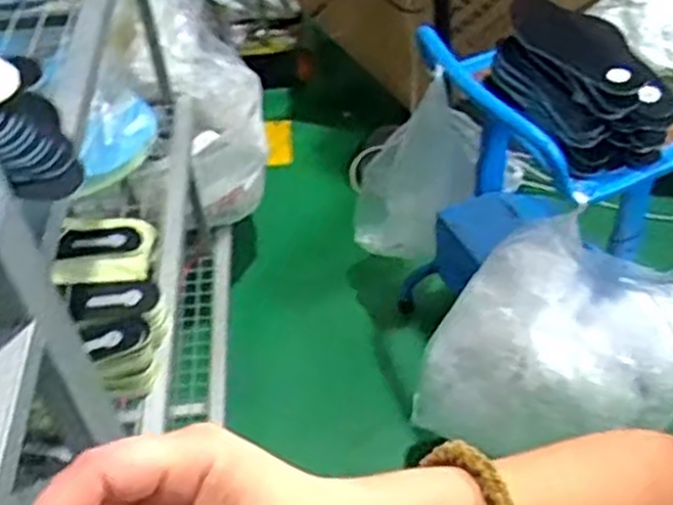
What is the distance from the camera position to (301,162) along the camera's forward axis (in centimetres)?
204.0

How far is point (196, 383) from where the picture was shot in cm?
139.5

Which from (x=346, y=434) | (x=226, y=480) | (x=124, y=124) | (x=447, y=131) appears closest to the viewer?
(x=226, y=480)

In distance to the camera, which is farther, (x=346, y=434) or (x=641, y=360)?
(x=346, y=434)

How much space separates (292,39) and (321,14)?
266mm

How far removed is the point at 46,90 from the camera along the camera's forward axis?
709 millimetres

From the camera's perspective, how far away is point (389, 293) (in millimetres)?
1635

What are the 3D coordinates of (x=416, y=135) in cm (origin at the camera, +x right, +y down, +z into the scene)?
(14.7, -21.4, 148.4)

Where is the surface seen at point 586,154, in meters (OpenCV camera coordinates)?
(0.344, -0.134, 1.106)

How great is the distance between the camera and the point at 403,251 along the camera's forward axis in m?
1.617

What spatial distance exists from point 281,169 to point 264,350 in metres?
0.593

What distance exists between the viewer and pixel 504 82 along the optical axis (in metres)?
1.194

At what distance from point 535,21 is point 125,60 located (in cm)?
62.3

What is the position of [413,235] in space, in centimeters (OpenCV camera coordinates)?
(14.8, -3.2, 156.1)

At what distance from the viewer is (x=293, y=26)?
2059mm

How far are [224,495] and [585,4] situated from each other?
1.770m

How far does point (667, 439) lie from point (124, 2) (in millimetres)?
1105

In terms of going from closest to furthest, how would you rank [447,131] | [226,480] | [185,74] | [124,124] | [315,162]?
[226,480] → [124,124] → [185,74] → [447,131] → [315,162]

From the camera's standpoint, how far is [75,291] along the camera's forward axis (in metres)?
0.985

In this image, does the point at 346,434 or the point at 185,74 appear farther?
the point at 346,434

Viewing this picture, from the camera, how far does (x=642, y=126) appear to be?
3.568ft

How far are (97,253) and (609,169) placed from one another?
0.690m
